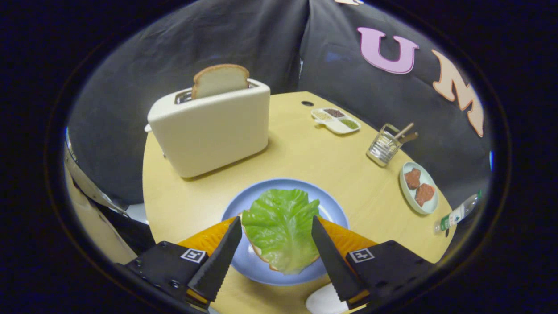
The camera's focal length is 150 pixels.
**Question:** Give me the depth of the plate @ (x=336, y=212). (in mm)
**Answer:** 221 millimeters

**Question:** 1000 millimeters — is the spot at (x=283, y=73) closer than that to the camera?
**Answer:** yes

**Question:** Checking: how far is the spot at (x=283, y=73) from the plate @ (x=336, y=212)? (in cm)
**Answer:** 81.2 centimeters

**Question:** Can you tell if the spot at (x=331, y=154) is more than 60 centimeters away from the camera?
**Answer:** no

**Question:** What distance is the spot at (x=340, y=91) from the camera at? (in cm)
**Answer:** 63.1 centimeters

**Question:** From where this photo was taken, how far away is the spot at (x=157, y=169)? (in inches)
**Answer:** 10.7 inches

